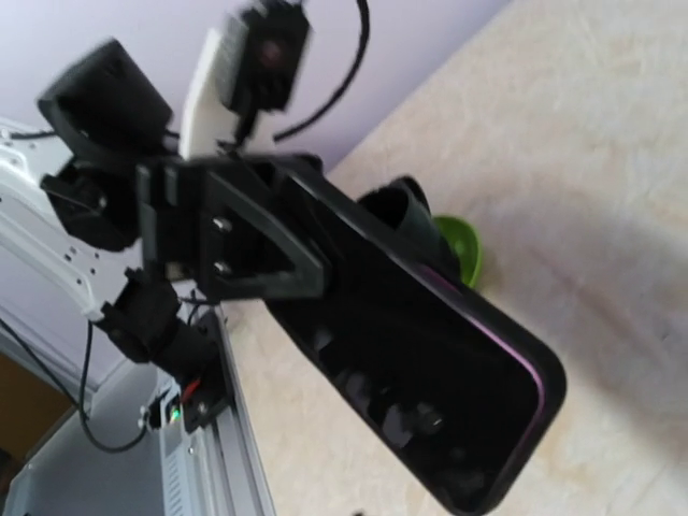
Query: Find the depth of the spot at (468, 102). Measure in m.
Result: about 0.66 meters
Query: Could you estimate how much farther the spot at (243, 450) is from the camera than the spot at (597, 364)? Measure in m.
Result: about 0.18 meters
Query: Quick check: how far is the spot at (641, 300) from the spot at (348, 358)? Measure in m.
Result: about 0.23 meters
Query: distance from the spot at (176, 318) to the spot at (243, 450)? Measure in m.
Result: about 0.19 meters
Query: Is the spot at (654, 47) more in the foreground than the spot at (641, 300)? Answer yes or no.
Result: no
